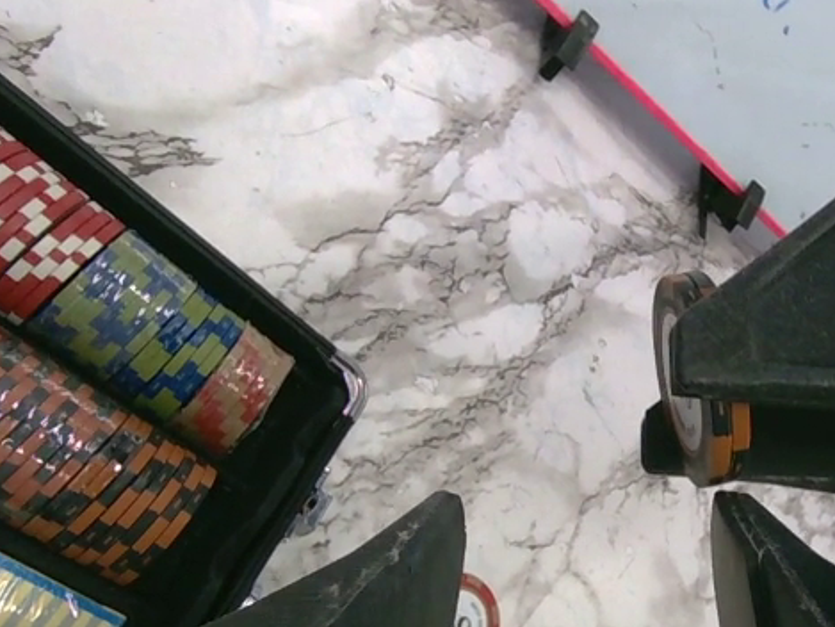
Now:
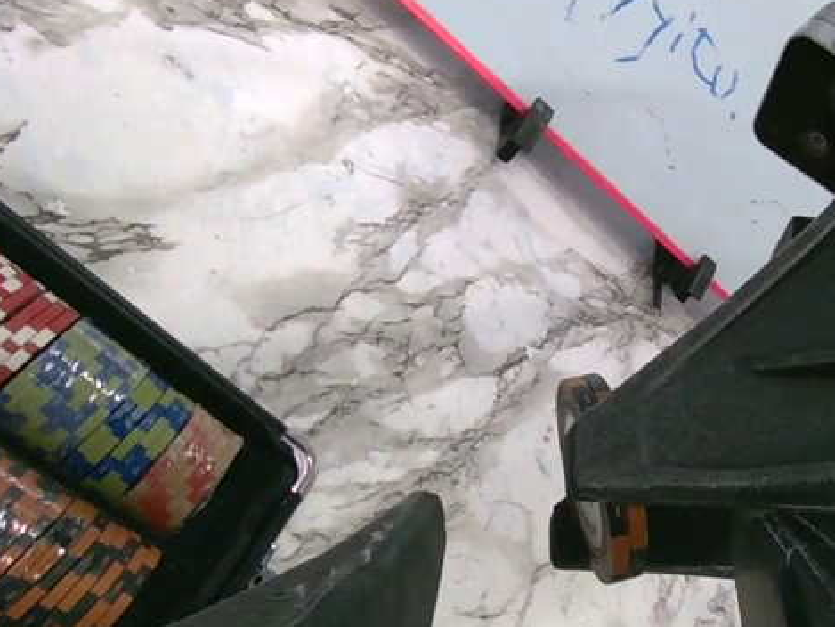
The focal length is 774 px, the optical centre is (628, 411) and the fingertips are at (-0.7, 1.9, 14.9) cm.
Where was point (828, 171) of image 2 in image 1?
out of view
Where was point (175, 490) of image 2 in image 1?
[228, 409]
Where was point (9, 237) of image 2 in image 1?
[50, 144]
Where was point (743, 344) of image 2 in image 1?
out of view
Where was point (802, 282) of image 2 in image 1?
out of view
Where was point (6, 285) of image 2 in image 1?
[50, 192]
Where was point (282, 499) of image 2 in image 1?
[334, 421]
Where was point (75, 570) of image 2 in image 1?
[133, 487]
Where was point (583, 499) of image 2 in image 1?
[686, 396]
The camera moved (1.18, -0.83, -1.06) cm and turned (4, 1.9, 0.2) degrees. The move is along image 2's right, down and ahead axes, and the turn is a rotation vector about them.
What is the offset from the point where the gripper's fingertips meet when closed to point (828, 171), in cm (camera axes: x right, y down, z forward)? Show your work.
Same point in image 1: out of view, so can't triangulate
Estimated depth ≈ 23.1 cm
Right of the camera = (x - centre x) · depth / focal length = (828 - 628) · 23.1 / 774 = 6.0 cm
Down from the camera = (y - centre y) · depth / focal length = (171 - 411) · 23.1 / 774 = -7.2 cm
Offset = (right, down, depth) - fingertips = (6.0, -7.2, 23.1) - (-0.7, 1.9, 14.9) = (6.7, -9.1, 8.2) cm
Between the fingers? no
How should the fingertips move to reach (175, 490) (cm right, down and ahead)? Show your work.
Same point in image 1: (228, 409)
Lens distortion: small
Corrected for the turn = (228, 409) rotated by (-4, -1.9, -0.2) degrees = (194, 465)
Shift in y = 465 - 490 = -25 px
Pixels from centre = 465 - 411 = 54 px
Depth = (focal length · move down - pixels from centre · move ahead) / shift = (774 · (-0.83) - 54 · (-1.06)) / (-25) = (-642.42 - (-57.24)) / (-25) = -585.18 / (-25) = 23.4 cm
Right of the camera ≈ -13.9 cm
Down from the camera ≈ 2.4 cm
Offset = (right, down, depth) - fingertips = (-13.9, 2.4, 23.4) - (-0.7, 1.9, 14.9) = (-13.2, 0.5, 8.5) cm
Between the fingers? no
